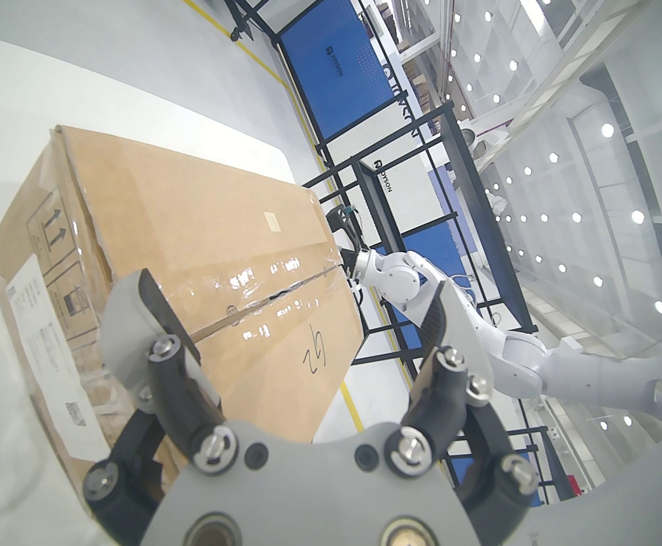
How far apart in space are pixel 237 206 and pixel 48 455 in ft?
0.80

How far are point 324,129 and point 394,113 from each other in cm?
84.9

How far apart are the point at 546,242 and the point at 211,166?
6.64 m

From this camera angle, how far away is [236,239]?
0.19 m

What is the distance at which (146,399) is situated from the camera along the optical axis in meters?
0.08

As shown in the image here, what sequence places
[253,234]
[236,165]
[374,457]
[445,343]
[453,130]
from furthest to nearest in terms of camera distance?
[453,130] > [236,165] > [253,234] > [445,343] > [374,457]

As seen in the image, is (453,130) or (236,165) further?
(453,130)

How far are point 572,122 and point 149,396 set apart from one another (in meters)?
6.01

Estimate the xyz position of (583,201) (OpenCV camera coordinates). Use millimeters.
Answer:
(4108, -1159, 4192)

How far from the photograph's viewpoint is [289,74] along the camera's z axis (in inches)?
126.77

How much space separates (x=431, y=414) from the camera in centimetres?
7.1

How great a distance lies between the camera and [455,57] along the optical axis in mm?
4724

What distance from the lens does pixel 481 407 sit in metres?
0.08

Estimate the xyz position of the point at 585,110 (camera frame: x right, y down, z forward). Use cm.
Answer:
(381.9, -243.1, 372.3)

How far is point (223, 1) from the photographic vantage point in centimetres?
225.0

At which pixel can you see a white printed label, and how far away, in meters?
(37,331), 0.136 meters

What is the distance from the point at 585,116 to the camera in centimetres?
373.5

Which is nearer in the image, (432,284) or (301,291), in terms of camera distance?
(301,291)
